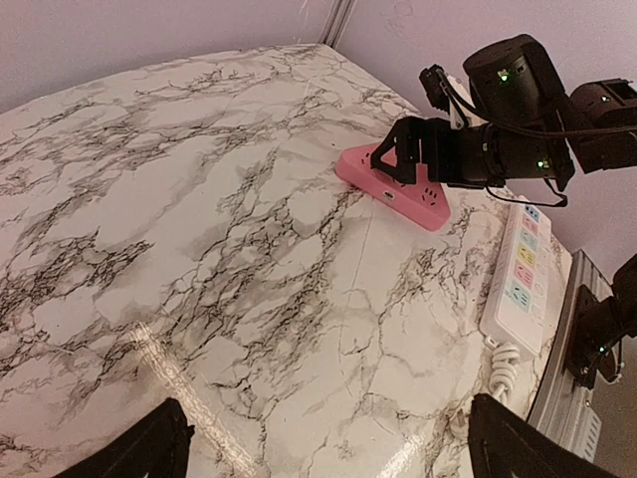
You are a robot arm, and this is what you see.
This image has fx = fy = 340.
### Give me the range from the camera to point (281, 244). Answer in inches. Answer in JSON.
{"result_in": 12.6}

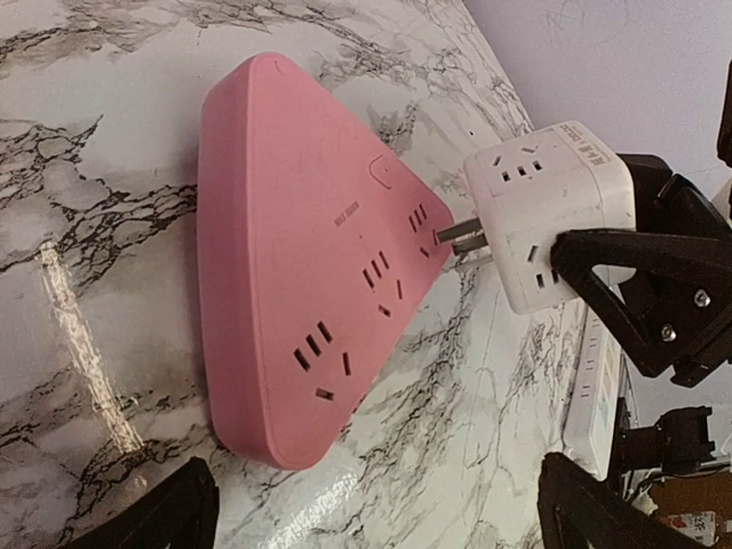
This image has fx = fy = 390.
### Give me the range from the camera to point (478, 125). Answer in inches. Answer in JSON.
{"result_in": 14.1}

